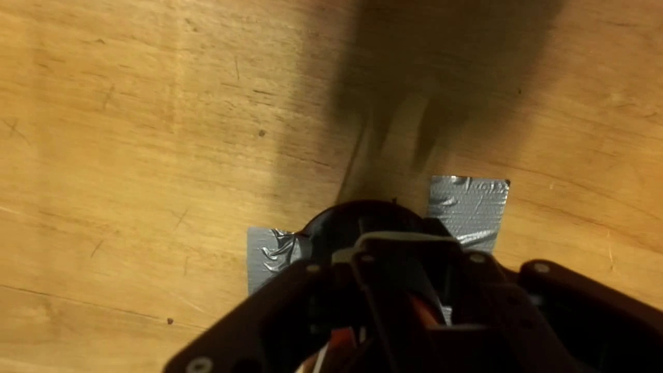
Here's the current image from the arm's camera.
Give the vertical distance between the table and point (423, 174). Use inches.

It's 0.0 inches up.

